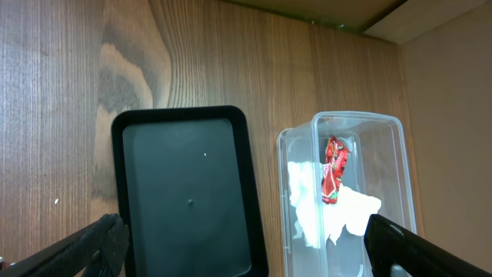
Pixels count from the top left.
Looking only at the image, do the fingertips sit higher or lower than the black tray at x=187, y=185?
The fingertips are lower in the image.
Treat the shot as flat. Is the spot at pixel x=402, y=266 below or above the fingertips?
The spot at pixel x=402, y=266 appears below the fingertips in the shot.
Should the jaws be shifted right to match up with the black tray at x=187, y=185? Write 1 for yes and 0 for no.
0
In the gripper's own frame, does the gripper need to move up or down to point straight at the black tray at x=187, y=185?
Shift down.
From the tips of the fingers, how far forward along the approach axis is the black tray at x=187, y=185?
23.4 cm more.
